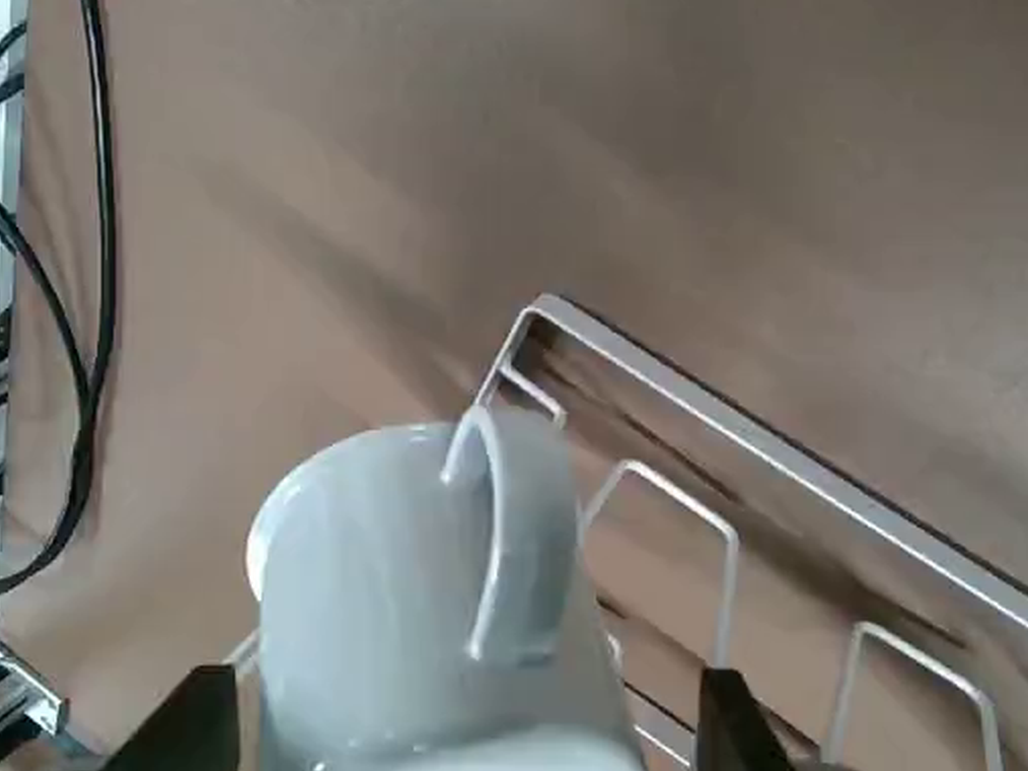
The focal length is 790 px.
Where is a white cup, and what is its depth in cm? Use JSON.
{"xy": [441, 668], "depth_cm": 11.5}
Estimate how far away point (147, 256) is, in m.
0.313
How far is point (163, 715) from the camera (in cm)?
11.9
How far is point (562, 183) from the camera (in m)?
0.230
